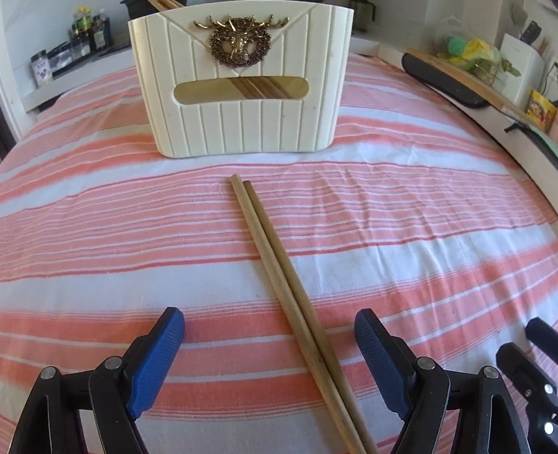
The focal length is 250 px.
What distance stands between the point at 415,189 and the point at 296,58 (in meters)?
0.137

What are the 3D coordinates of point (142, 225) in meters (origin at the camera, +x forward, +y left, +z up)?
(0.148, 0.089, 0.002)

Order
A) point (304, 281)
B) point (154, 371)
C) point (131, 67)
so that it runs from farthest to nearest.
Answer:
point (131, 67), point (304, 281), point (154, 371)

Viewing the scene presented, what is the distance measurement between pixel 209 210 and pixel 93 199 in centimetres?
10.5

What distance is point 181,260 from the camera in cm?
13.4

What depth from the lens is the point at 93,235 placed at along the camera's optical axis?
5.52 inches

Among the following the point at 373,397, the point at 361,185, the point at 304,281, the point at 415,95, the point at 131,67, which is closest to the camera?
the point at 373,397

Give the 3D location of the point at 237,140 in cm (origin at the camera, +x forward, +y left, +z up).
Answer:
(19.0, 3.2, 6.9)

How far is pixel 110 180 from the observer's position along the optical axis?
0.579 feet

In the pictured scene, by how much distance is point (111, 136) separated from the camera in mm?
222

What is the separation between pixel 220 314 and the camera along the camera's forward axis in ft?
0.379

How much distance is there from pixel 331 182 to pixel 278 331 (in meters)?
0.115

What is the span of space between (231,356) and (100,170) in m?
0.199

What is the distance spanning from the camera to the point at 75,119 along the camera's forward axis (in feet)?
0.888

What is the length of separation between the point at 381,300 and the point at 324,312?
3.4 cm

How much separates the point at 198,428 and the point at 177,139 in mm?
193

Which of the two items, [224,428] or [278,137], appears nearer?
[224,428]

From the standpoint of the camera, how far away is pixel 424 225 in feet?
0.536

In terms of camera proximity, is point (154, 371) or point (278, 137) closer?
point (154, 371)

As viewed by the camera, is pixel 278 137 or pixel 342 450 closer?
pixel 342 450

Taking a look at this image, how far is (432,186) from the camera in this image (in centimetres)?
19.4

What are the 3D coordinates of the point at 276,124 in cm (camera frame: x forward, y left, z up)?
(18.3, 0.1, 7.9)

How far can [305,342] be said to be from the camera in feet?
0.354
